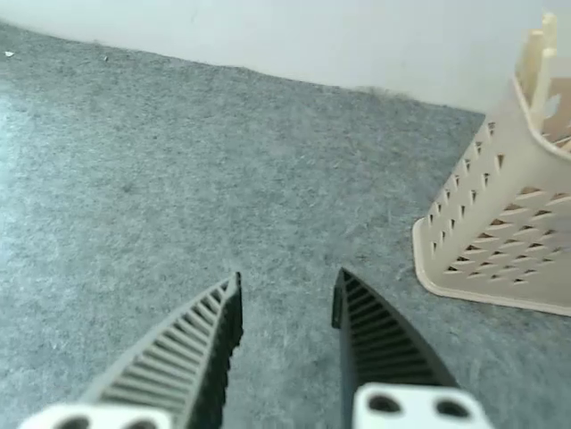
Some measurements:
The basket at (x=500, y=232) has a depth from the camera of 10.3in.
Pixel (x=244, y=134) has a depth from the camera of 15.4in.
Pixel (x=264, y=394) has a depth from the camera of 10.4in.
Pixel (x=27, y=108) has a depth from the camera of 15.1in.
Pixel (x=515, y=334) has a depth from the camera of 12.0in.
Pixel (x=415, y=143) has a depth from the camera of 16.1in.
